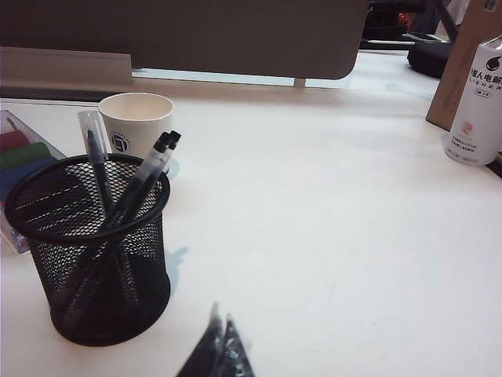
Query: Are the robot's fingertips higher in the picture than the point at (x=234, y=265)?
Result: No.
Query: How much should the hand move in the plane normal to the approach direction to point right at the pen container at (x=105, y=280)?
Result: Left 80 mm, down 73 mm.
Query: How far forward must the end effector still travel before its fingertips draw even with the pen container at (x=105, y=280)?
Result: About 85 mm.
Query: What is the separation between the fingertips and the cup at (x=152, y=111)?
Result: About 333 mm.
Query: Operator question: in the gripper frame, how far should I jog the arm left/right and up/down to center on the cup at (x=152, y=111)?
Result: Left 110 mm, down 52 mm.
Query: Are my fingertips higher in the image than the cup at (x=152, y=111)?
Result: No.
